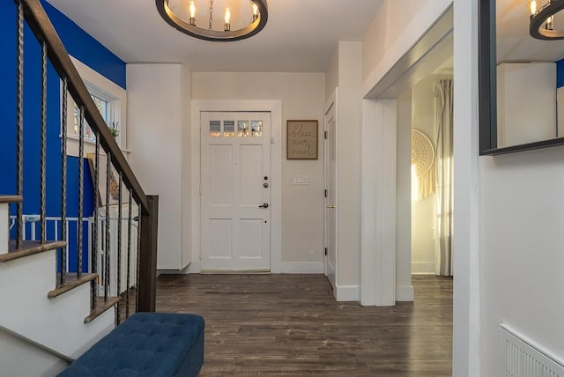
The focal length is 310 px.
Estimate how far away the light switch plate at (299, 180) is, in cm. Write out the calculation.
Endpoints: (292, 180), (309, 180)
Physical size ~ 22.4 cm
Size in pixels = 309 - 292 = 17 px
Distance from the camera = focal length * physical size / size in pixels = 310 * 22.4 / 17 = 408.5 cm
